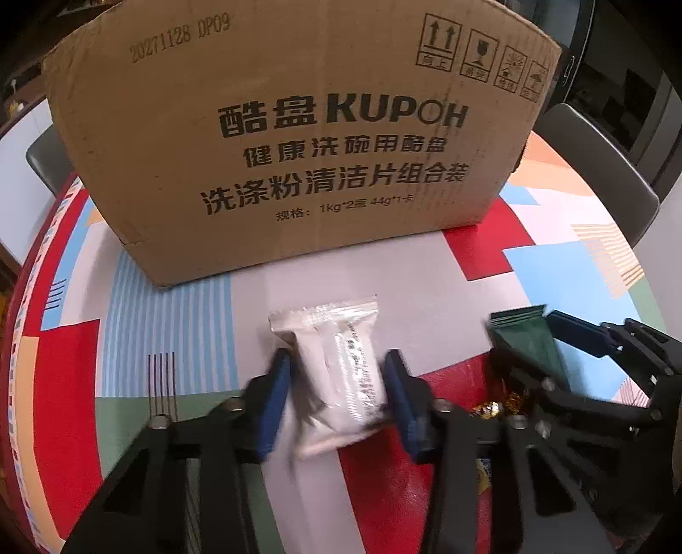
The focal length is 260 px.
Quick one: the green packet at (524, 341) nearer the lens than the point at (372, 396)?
No.
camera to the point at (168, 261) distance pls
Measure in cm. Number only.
11.6
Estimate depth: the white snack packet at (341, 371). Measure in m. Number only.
0.098
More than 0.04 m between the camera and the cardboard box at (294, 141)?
Yes.
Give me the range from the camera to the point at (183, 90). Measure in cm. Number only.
5.3
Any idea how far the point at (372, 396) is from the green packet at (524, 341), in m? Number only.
0.104
